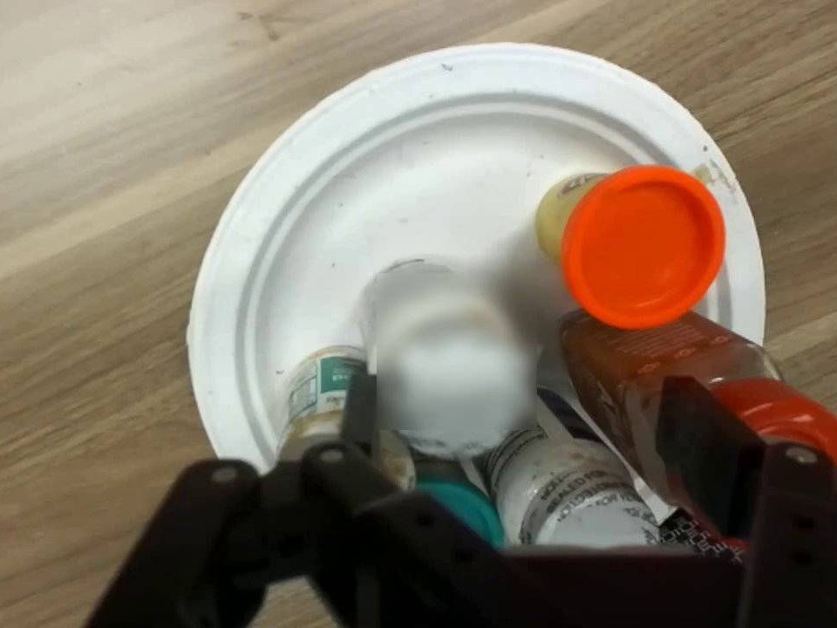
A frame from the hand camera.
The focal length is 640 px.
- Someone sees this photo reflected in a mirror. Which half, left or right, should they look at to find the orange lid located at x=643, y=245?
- left
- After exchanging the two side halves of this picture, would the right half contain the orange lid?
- no
